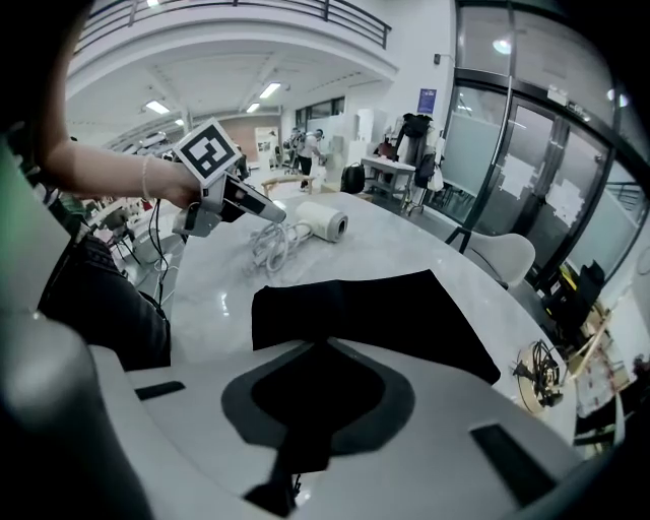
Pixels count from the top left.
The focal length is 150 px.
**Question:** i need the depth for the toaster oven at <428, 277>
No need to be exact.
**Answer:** I can't spot any toaster oven.

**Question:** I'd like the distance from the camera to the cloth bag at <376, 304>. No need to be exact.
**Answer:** roughly 24 cm

